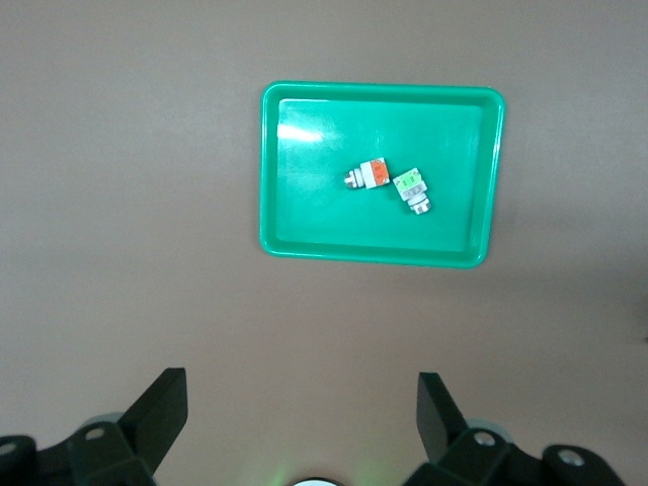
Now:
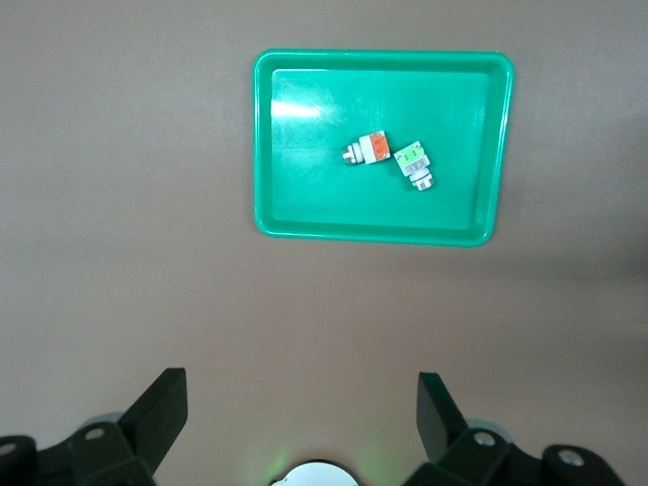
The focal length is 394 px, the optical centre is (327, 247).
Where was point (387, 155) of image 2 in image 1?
[386, 180]
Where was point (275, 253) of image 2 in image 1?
[278, 272]
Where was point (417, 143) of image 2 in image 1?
[415, 169]
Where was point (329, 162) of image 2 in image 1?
[331, 186]
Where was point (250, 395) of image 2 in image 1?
[250, 411]
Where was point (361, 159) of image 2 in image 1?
[362, 184]
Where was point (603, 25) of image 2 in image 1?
[586, 66]
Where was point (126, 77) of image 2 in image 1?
[140, 103]
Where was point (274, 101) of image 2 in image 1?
[281, 129]
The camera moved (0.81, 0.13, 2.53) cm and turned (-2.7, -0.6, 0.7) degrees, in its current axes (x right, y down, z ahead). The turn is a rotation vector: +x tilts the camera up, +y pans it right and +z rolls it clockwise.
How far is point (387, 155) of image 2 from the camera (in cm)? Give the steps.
In image 1: (386, 180)
Lens distortion: small
Corrected for the turn = (386, 180) rotated by (2.7, 0.6, -0.7) degrees = (390, 160)
Shift in y = 160 − 155 = 5 px, too small to triangulate
Depth ≈ 52.6 cm
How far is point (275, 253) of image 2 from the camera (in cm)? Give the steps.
In image 1: (278, 272)
Lens distortion: small
Corrected for the turn = (278, 272) rotated by (2.7, 0.6, -0.7) degrees = (282, 254)
Shift in x = 282 − 275 = 7 px, too small to triangulate
Depth ≈ 60.6 cm
